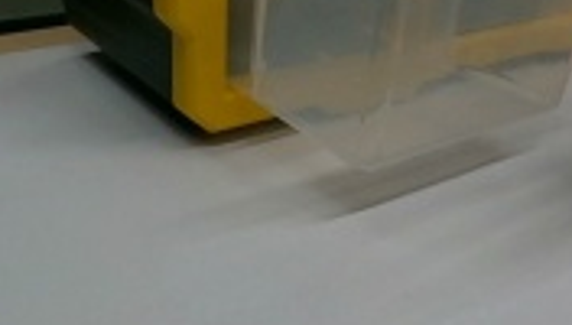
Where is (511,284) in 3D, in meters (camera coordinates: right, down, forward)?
(0.075, 0.041, 0.241)

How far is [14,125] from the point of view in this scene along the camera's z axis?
322mm

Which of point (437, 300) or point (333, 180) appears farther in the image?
point (333, 180)

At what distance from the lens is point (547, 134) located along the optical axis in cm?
34.8

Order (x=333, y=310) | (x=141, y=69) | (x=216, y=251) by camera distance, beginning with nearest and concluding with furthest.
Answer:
(x=333, y=310), (x=216, y=251), (x=141, y=69)

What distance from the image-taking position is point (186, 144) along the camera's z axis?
0.315m

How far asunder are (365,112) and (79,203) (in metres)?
0.113

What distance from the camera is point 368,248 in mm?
252

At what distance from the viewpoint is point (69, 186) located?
276 mm

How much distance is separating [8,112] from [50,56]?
80 millimetres

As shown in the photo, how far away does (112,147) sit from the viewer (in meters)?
0.308

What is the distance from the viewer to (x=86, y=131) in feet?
1.049

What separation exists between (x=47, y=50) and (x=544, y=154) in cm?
27.5

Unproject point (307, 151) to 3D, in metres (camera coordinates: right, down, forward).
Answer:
(0.008, -0.005, 0.318)

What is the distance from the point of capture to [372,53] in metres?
0.239

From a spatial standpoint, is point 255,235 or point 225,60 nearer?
point 255,235

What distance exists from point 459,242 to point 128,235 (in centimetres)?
12.0

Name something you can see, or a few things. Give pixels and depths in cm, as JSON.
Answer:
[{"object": "drawer", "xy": [424, 8], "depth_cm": 23.4}]
